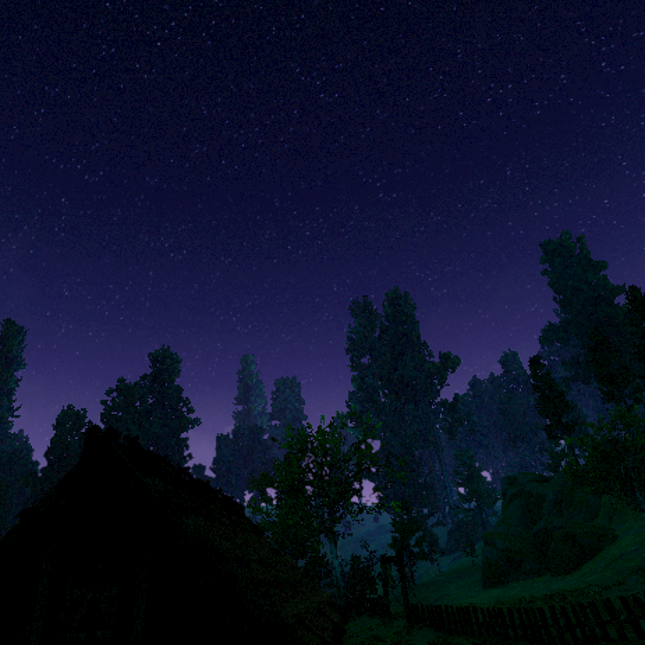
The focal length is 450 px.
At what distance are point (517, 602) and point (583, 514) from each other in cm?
2627

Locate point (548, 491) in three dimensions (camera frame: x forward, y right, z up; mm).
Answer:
(54881, 27565, -20946)

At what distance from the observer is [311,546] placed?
198 ft

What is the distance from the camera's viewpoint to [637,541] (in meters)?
36.4

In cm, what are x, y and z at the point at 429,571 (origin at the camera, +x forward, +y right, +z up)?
(7819, 1903, -4487)

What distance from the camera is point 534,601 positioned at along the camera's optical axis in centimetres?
2803

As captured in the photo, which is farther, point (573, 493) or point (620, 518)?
point (573, 493)

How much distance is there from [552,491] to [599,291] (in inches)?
1559

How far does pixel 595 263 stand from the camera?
79446mm

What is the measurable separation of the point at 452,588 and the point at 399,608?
8420mm

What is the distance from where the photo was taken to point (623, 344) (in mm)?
74220

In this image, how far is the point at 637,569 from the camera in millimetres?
30578

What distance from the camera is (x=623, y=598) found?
14.9m

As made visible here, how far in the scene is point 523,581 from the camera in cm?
4226

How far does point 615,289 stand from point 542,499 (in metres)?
40.1

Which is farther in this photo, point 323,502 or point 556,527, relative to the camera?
point 556,527

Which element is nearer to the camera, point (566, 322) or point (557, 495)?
point (557, 495)

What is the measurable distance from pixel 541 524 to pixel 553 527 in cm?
131

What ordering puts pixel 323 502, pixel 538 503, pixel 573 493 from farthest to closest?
pixel 538 503 → pixel 573 493 → pixel 323 502

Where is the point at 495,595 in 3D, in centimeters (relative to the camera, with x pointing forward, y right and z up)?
(3745, 1466, -2343)

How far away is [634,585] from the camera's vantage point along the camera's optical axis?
89.4ft

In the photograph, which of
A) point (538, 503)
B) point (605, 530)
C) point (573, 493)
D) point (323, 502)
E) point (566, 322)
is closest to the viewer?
point (323, 502)

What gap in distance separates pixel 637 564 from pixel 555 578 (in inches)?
382
